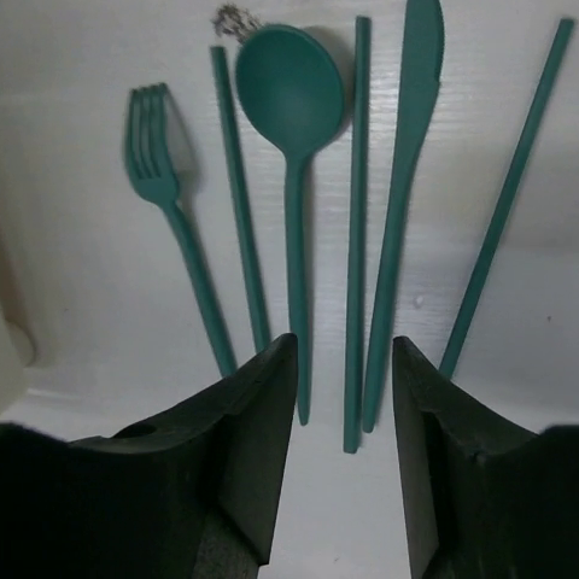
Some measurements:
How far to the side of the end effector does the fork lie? 8.1 cm left.
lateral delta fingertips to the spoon 2.0 cm left.
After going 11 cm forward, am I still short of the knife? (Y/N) N.
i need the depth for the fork Approx. 19.7 cm.
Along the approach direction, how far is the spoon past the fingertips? Approx. 8.0 cm.
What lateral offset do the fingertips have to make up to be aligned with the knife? 2.6 cm right.
